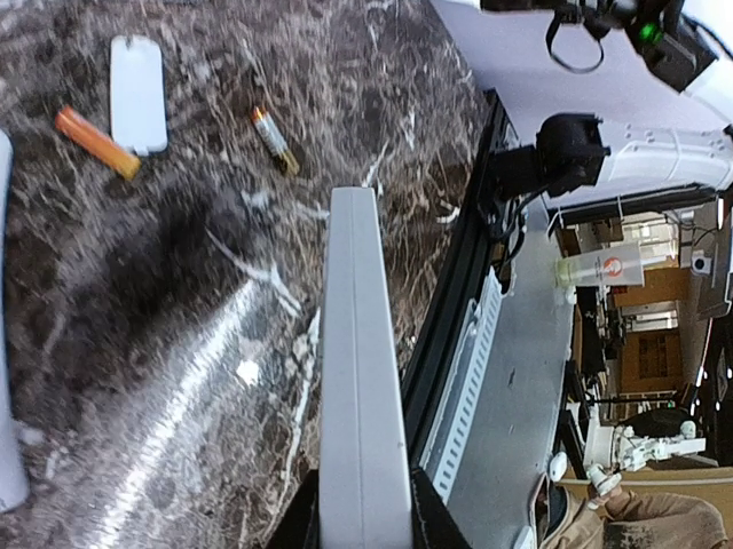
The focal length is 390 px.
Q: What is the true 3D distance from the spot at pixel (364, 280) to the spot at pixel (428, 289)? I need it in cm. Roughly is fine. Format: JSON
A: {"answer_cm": 22}
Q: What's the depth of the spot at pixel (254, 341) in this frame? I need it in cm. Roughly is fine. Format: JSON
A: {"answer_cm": 19}
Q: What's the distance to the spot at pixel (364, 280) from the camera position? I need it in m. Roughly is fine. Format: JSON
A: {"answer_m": 0.12}
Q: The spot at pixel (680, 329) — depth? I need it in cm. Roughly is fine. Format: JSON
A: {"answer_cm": 423}
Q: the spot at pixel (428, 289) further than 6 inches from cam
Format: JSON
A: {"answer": true}
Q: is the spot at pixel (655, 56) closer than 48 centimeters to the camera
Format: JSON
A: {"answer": true}
